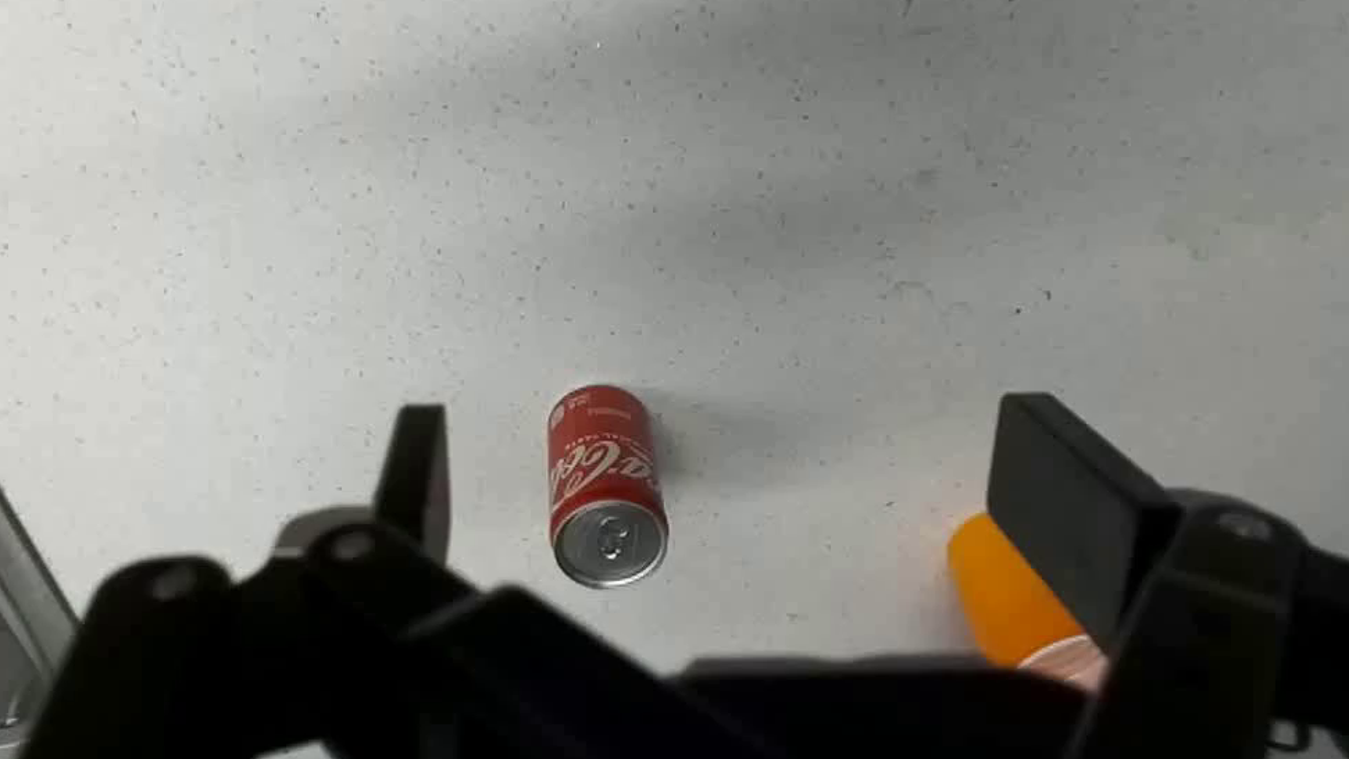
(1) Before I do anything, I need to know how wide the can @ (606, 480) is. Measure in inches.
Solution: 2.1in.
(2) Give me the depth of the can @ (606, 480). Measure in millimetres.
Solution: 478mm.
